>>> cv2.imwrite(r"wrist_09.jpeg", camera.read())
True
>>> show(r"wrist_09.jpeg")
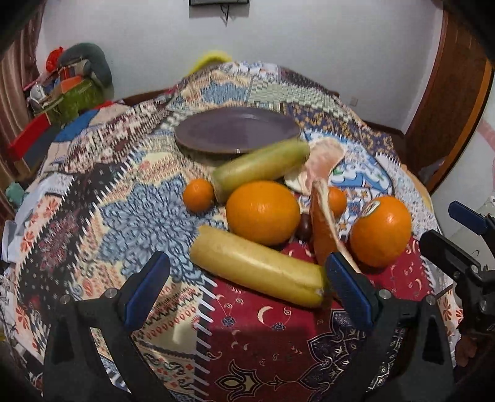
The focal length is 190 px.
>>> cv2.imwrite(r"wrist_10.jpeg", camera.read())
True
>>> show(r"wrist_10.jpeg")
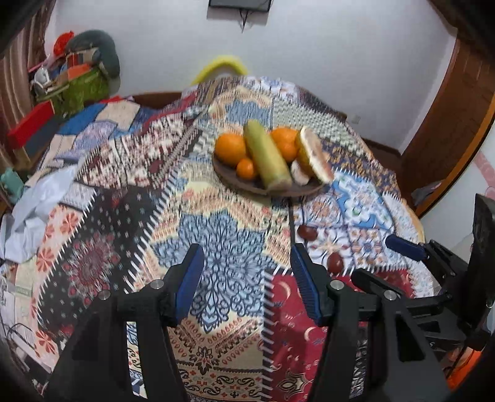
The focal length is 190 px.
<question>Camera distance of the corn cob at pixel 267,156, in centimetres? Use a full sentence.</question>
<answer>Measured from the camera, the corn cob at pixel 267,156 is 23 cm away.</answer>
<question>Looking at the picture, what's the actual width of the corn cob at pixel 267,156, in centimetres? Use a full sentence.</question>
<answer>The physical width of the corn cob at pixel 267,156 comes out to 4 cm.</answer>
